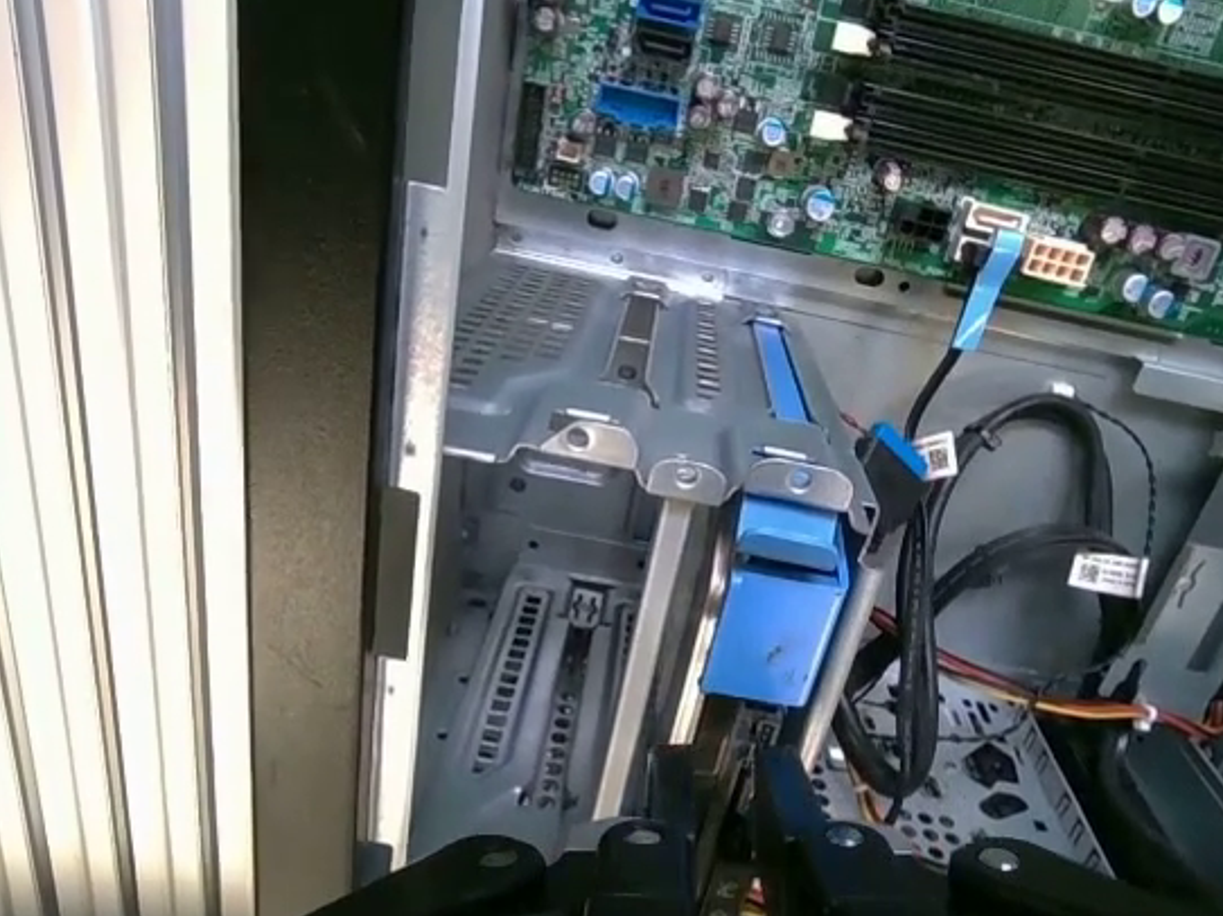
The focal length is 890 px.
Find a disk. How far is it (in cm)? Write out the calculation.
Location: (772, 617)
Endpoints: (724, 592), (837, 616)
Size in pixels = √((837 - 724)² + (616 - 592)²) = 116 px
Physical size ≈ 2.1 cm
Distance from the camera = focal length × physical size / size in pixels = 890 × 2.1 / 116 = 16.1 cm
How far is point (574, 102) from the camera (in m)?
0.25
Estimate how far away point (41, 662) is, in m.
0.36
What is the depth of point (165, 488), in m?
0.33
